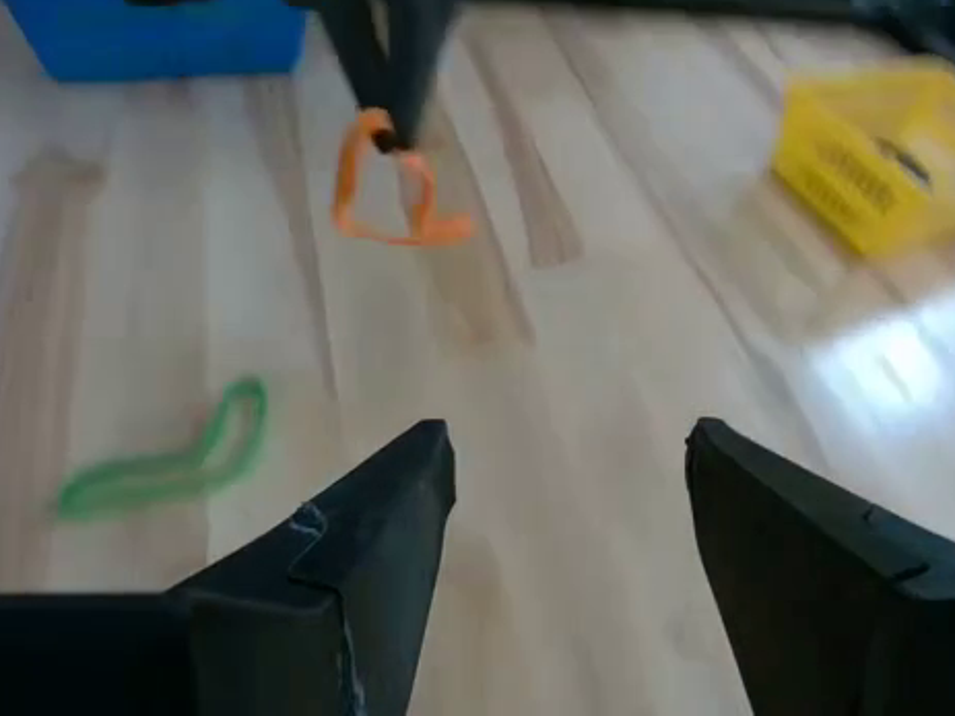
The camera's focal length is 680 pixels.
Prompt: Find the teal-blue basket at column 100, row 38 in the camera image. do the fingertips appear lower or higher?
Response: lower

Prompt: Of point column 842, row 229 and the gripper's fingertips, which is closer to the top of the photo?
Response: point column 842, row 229

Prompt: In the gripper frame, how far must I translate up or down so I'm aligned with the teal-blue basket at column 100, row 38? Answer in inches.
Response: 3.2 in up

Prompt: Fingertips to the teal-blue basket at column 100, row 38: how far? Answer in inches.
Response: 14.1 in

